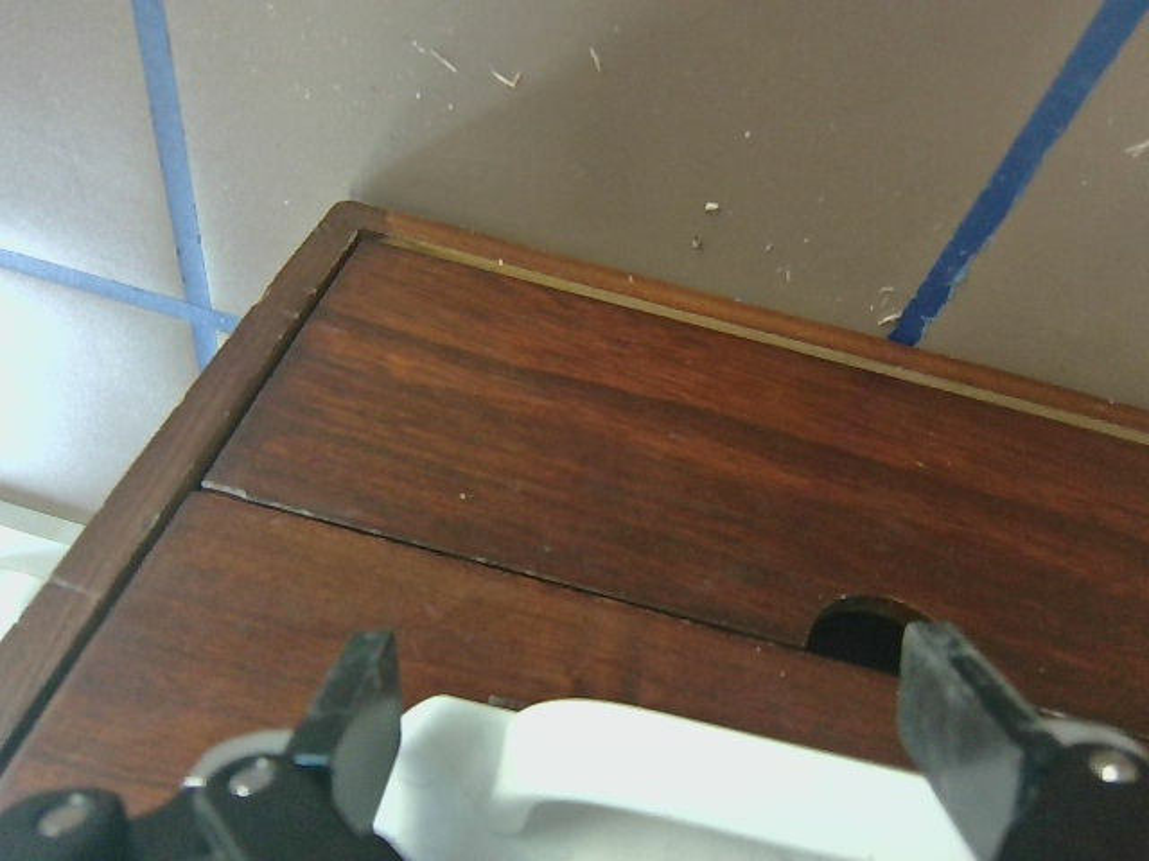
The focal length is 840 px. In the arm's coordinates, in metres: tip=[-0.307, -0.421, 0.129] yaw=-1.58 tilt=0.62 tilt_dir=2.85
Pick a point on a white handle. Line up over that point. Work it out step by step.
White handle: pixel (702, 775)
Spot straight below the gripper: (719, 240)
Gap right in the image ≈ 0.013 m, after correcting for the viewing angle (in raw pixels, the point is left of the landing spot)
Gap up in the image ≈ -0.043 m
Image right, in the arm's axes = (cos(yaw), sin(yaw)) = (cos(-1.58), sin(-1.58)) = (-0.009, -1.000)
Image up, in the arm's axes = (-sin(yaw), cos(yaw)) = (1.000, -0.009)
Move = gap right × image right + gap up × image up = 0.013 × (-0.009, -1.000) + (-0.043) × (1.000, -0.009) = (-0.043, -0.013) m
Target = tip + move = (-0.307, -0.421) + (-0.043, -0.013) = (-0.350, -0.434) m
Distance to move = √((-0.043)² + (-0.013)²) = 0.045 m
Lined up before the move (within 0.02 m)? 0.045 ≥ 0.02, so no
